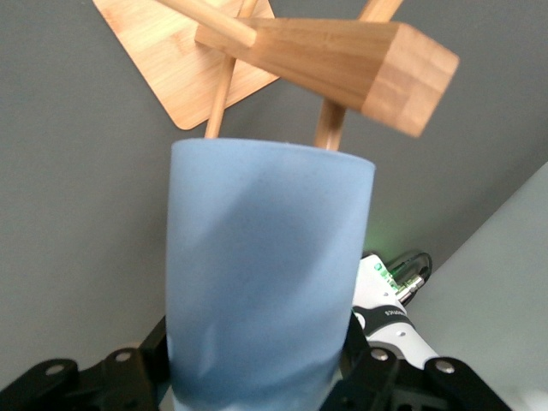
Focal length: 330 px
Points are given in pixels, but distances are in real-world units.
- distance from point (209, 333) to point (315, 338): 32 millimeters
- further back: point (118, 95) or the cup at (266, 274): point (118, 95)
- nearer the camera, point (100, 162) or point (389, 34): point (389, 34)
